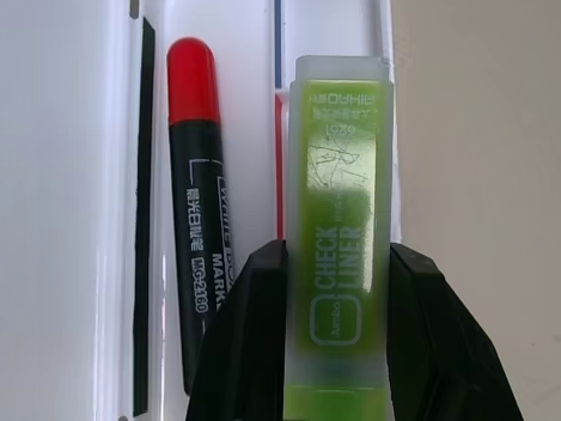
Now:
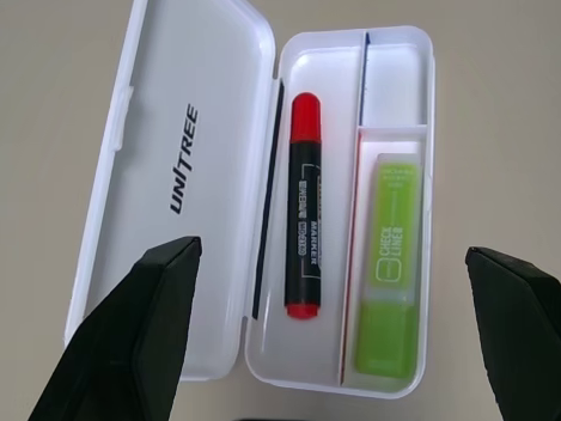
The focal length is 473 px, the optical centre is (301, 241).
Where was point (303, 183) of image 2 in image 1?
[193, 193]
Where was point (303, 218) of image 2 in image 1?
[198, 251]
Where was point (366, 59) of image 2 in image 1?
out of view
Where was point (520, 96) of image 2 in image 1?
[526, 20]
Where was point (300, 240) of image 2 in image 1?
[197, 289]
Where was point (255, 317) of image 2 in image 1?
[141, 412]
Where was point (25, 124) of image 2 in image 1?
out of view
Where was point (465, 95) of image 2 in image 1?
[440, 23]
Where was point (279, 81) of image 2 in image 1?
[142, 22]
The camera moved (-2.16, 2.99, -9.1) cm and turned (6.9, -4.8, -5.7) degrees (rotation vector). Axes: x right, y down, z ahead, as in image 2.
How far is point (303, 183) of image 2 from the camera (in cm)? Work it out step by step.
Match in image 1: (193, 193)
Lens distortion: small
Corrected for the turn = (193, 193) rotated by (-6.9, 4.8, 5.7) degrees = (237, 242)
Disparity in x = 237 − 303 = -66 px
Pixels from centre = 237 − 301 = -64 px
Depth = (focal length × move right − pixels from centre × move ahead) / disparity = (473 × (-2.16) − (-64) × (-9.1)) / (-66) = (-1021.68 − 582.4) / (-66) = -1604.08 / (-66) = 24.3 cm
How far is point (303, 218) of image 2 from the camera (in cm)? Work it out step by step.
Match in image 1: (198, 251)
Lens distortion: small
Corrected for the turn = (198, 251) rotated by (-6.9, 4.8, 5.7) degrees = (235, 299)
Disparity in y = 299 − 218 = 81 px
Pixels from centre = 299 − 241 = 58 px
Depth = (focal length × move down − pixels from centre × move ahead) / disparity = (473 × 2.99 − 58 × (-9.1)) / 81 = (1414.27 − (-527.8)) / 81 = 1942.07 / 81 = 24.0 cm
